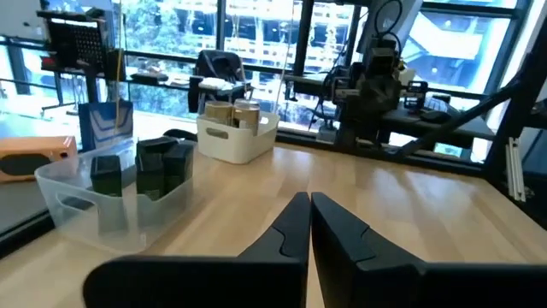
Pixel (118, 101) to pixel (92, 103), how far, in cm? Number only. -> 25.6
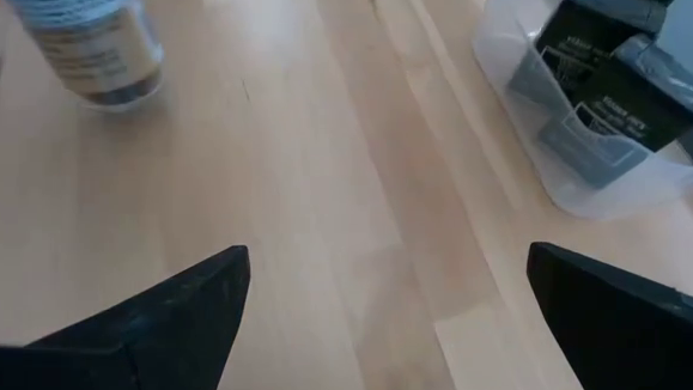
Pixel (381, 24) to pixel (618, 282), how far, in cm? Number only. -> 29.6
